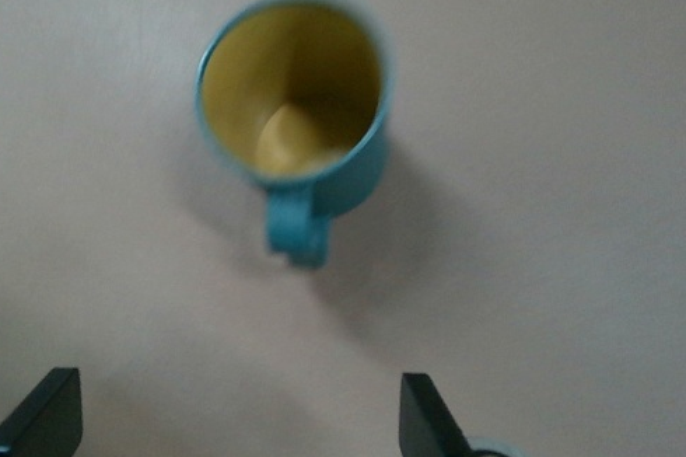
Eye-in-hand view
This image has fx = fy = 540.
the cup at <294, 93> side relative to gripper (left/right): right
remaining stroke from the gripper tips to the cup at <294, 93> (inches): 6.2
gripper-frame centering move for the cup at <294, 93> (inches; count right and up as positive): 0.8, 4.3
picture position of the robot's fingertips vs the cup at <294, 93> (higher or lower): lower
